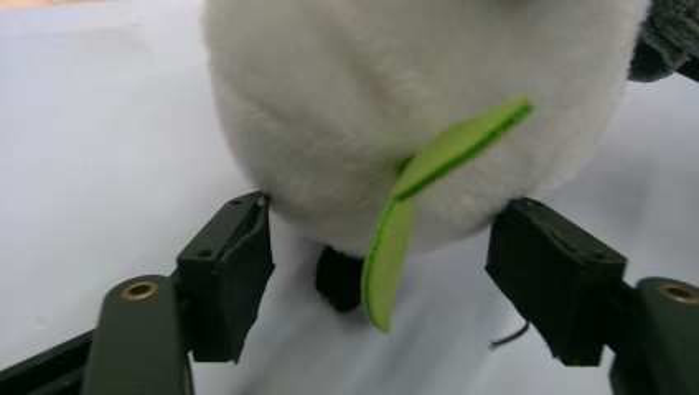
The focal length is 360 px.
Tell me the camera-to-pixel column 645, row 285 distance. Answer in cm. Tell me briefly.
Looks like 6.3 centimetres.
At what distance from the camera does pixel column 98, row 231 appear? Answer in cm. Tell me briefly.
I'd say 12.3 centimetres.
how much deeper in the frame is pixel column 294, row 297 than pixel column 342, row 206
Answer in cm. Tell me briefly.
3.6 centimetres farther.
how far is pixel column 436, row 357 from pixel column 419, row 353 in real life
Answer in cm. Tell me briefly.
I'd say 0.6 centimetres.
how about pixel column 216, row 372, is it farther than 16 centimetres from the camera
no
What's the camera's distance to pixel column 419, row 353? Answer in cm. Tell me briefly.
Roughly 12.1 centimetres.
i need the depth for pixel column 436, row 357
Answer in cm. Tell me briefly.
The depth is 12.1 centimetres.
